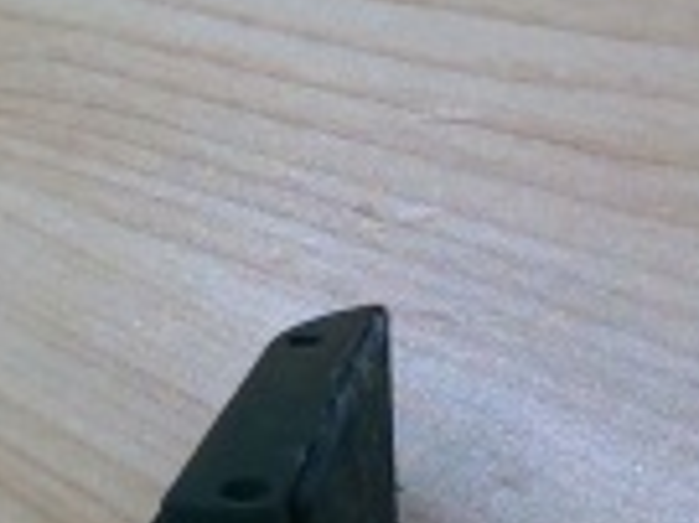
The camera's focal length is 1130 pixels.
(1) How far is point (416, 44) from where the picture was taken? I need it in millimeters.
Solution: Roughly 143 mm from the viewpoint.
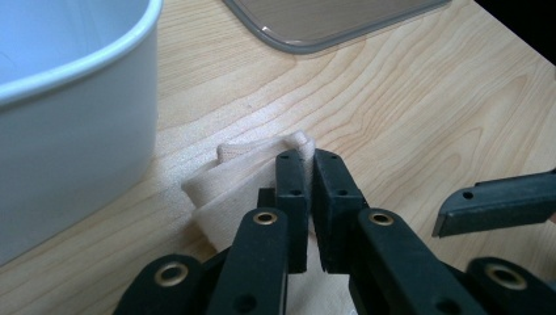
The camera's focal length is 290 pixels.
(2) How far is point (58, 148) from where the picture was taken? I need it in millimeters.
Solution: Roughly 66 mm from the viewpoint.
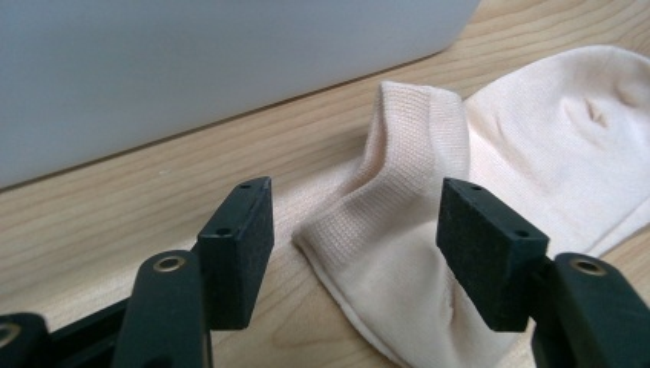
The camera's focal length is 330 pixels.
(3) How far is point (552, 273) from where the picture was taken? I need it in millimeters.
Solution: Roughly 63 mm from the viewpoint.
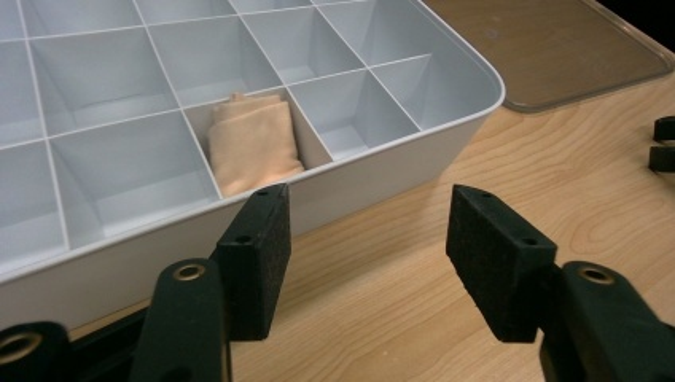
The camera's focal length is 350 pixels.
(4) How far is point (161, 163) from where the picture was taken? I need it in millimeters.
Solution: Roughly 207 mm from the viewpoint.
